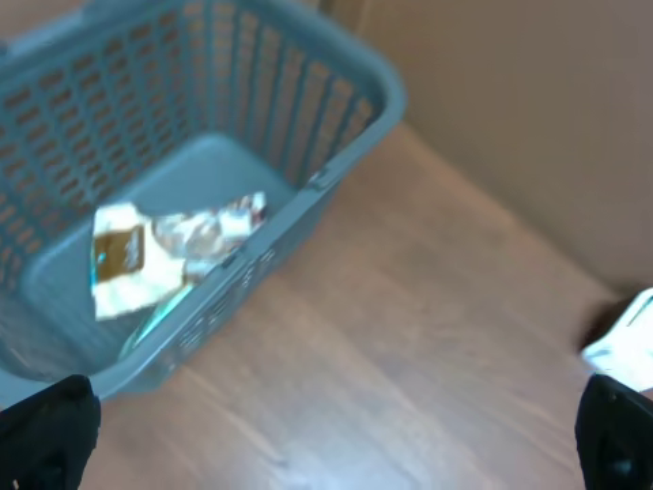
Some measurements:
Operator: Say whether the basket at x=333, y=83 is located less than 120 cm from the camera that shot this. Answer yes or no.
Robot: Yes
Operator: Find the depth of the surface at x=319, y=193. No need to be exact.
Robot: 36 cm or so.
Operator: Depth reading at the surface at x=256, y=187? No need to be exact.
Robot: 64 cm.
Operator: How do the surface at x=457, y=311 and the surface at x=355, y=159 compare, which is closer to the camera?
Robot: That's the surface at x=355, y=159.
Operator: I'd like the distance from the camera to the surface at x=472, y=23. No need to be exact.
Robot: Roughly 64 cm.
